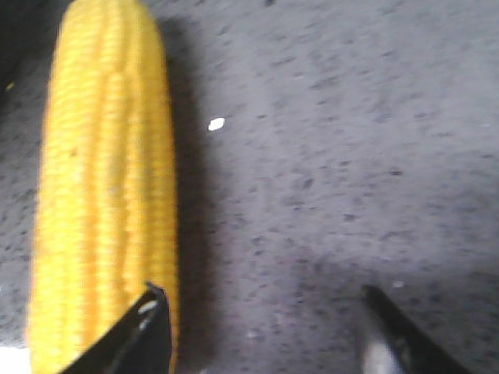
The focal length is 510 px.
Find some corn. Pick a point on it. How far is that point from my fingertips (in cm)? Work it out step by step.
Where the fingertips would meet: at (266, 322), depth ≈ 11.7 cm
Corn: at (106, 213), depth ≈ 16.0 cm
Ahead = object depth - fingertip depth = 16.0 - 11.7 = 4.3 cm
Right of the fingertips ≈ -5.0 cm
Down from the fingertips ≈ -2.3 cm
Distance = sqrt(ahead^2 + right^2 + down^2) = sqrt(4.3^2 + (-5.0)^2 + (-2.3)^2) = 7.0 cm
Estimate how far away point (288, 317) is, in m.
0.19
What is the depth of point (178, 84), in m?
0.22
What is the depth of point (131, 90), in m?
0.18
